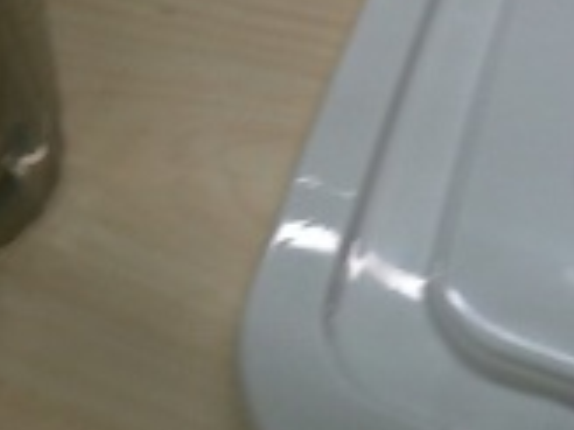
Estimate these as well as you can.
> distance camera the spot at x=103, y=239
I need it in centimetres. Just the number.
18.2
> How far is the lid at x=572, y=82 from me, looking through this camera, in centimetres? Just the number.
19.6
> From where the camera stands, is the spot at x=29, y=215 or the spot at x=302, y=400 closer?
spot at x=302, y=400
> From this vantage point, how far off is the spot at x=565, y=180, in centimetres? Just the number.
18.2
> the depth at the spot at x=551, y=194, in centimetres? Just the number.
18.0
> Depth to the spot at x=12, y=267, please. I need it in centimetres. Just the number.
18.0
> Estimate the distance that separates the spot at x=29, y=215 and the lid at x=572, y=82. I need it in centimetres. Just the number.
14.1
> What's the camera depth reading for the spot at x=281, y=365, in centimetres? Just the number.
16.3
